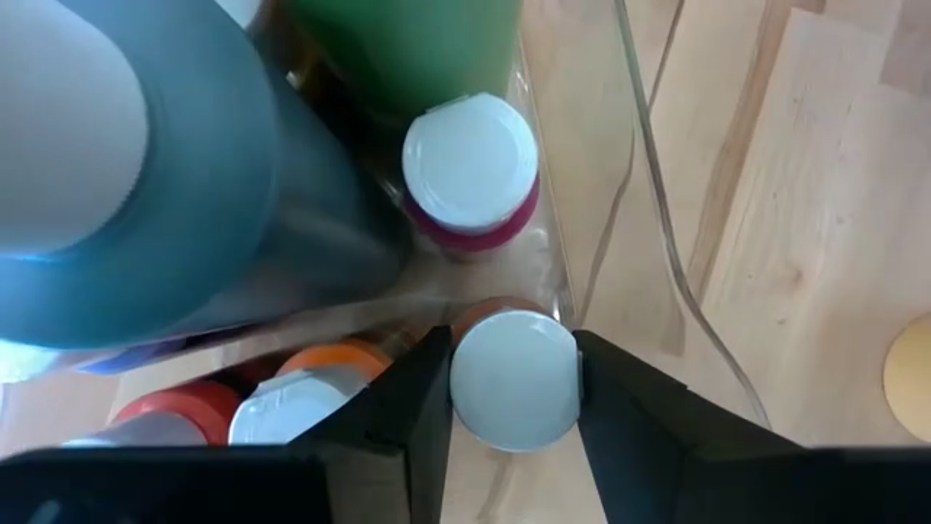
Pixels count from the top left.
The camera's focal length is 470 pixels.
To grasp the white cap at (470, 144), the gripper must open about 1 inch.
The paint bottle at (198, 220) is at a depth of 2 inches.
